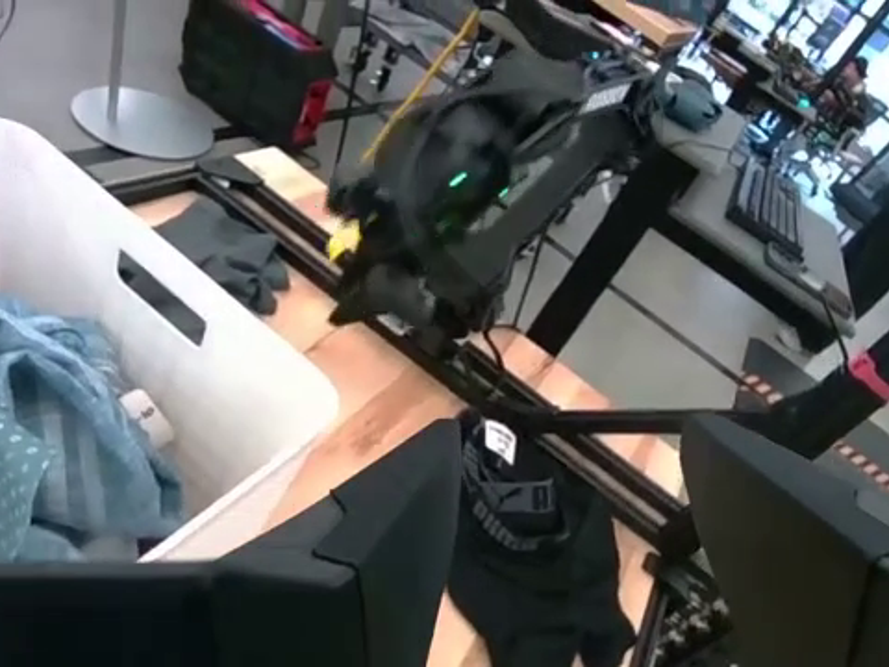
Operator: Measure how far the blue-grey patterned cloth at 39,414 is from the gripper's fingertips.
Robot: 31.7 cm
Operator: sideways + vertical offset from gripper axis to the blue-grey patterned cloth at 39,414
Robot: 25.2 cm left / 8.4 cm down
